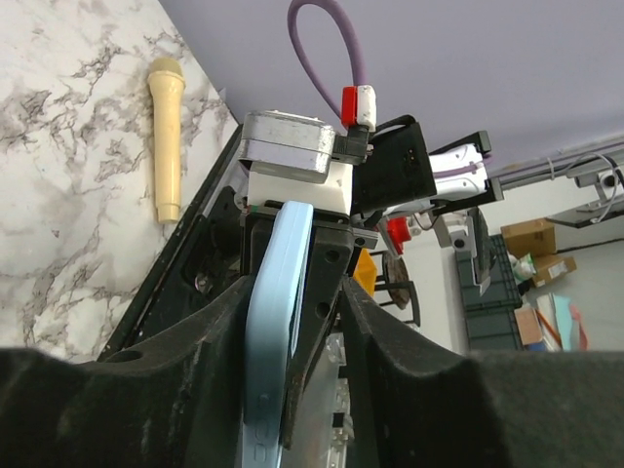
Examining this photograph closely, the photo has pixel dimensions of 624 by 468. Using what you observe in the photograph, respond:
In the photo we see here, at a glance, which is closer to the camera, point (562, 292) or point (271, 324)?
point (271, 324)

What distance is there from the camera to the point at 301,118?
6.67 inches

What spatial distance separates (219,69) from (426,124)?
0.404 meters

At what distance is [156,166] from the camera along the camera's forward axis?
495 mm

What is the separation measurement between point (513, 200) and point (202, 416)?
9.919 feet

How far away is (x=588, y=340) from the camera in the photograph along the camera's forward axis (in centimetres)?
214.7

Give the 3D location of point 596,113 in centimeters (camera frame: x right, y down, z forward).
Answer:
(49.4, -21.9, 66.2)

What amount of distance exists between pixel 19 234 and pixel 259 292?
1.120ft

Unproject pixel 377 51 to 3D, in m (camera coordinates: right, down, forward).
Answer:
(0.108, -0.319, 0.646)

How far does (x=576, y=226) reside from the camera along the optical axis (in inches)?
24.47

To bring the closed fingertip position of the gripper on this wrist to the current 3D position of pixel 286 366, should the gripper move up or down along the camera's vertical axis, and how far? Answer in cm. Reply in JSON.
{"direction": "down", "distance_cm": 1.8}

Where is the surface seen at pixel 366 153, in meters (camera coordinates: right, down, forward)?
(0.024, -0.040, 0.182)

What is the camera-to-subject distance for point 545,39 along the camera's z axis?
0.591m

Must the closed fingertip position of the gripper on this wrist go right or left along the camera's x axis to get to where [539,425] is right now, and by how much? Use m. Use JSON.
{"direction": "right", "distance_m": 0.024}

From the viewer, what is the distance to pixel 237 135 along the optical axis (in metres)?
0.715

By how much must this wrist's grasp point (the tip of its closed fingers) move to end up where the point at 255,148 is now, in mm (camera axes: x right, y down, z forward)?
(-20, -58, 20)

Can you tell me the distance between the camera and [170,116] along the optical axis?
50.9cm

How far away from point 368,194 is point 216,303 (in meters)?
0.192

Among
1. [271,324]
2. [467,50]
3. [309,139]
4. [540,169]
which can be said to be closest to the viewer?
[271,324]

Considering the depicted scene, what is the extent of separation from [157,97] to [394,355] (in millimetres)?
539

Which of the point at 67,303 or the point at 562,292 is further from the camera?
the point at 562,292

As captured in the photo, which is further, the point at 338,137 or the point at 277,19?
the point at 277,19

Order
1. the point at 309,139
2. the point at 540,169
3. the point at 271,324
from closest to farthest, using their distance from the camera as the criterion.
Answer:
1. the point at 271,324
2. the point at 309,139
3. the point at 540,169

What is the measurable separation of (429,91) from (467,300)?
6.577ft

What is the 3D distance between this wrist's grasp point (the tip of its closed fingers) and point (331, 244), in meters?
0.057

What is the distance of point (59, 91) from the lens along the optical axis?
408 mm

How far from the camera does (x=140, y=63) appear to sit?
1.730 ft
